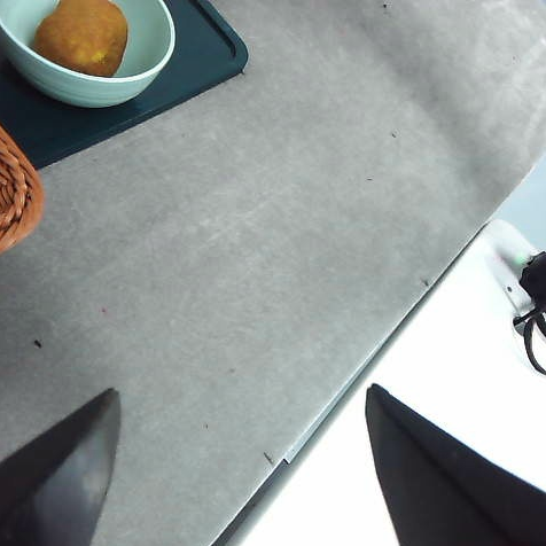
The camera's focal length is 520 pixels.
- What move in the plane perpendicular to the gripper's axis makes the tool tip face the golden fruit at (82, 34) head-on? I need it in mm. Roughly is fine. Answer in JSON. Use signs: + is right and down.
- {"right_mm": -109, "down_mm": -99}
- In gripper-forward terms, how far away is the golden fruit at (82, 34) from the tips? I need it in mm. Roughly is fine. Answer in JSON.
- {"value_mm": 275}
